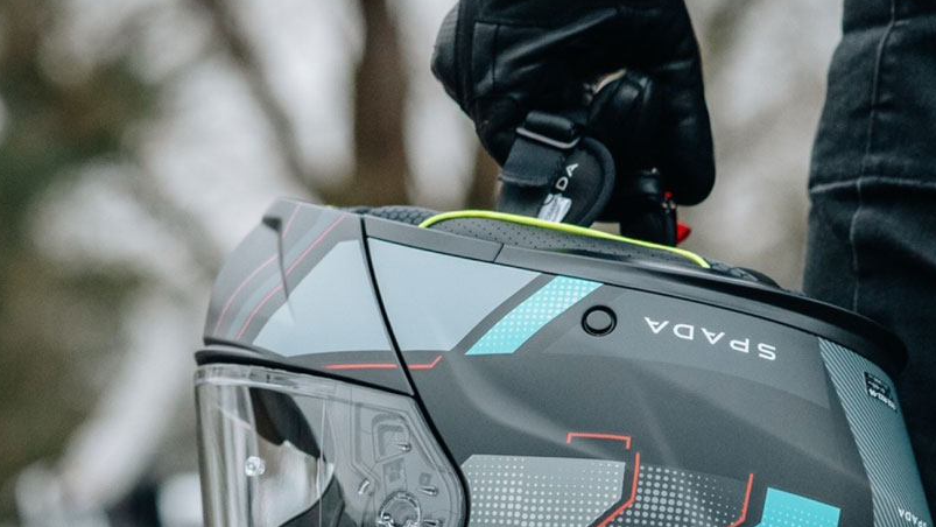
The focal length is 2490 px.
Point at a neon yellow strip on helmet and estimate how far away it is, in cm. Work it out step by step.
Position in the image: (562, 227)
Edges: (424, 220), (709, 265)
Span in the image = sqrt((709 - 424)**2 + (265 - 220)**2) = 289 px
True span ~ 12.3 cm
Depth = focal length * true span / span in the image = 2490 * 12.3 / 289 = 106.0 cm
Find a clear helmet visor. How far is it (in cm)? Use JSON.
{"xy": [317, 490], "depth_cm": 104.3}
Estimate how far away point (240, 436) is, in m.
1.074
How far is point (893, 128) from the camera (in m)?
1.071
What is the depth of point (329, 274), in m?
1.055
